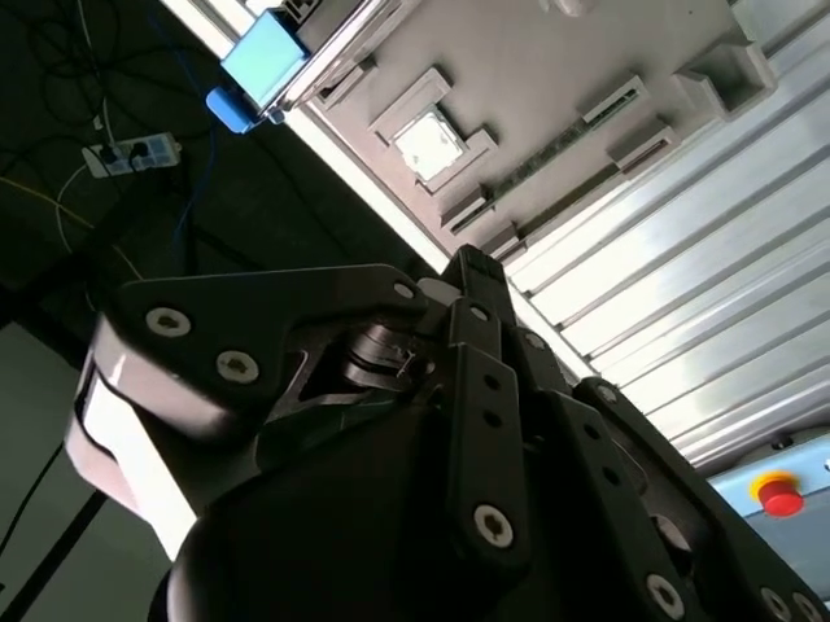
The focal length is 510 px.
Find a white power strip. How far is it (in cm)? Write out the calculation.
Location: (162, 149)
Edge pixels: (129, 140), (134, 172)
Apparent span = √((134 − 129)² + (172 − 140)²) = 32 px
Physical span ≈ 7.3 cm
Depth = focal length × physical span ÷ apparent span = 510 × 7.3 ÷ 32 = 116.3 cm
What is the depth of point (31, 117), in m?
1.190
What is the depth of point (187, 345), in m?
0.074
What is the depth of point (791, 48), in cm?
29.9
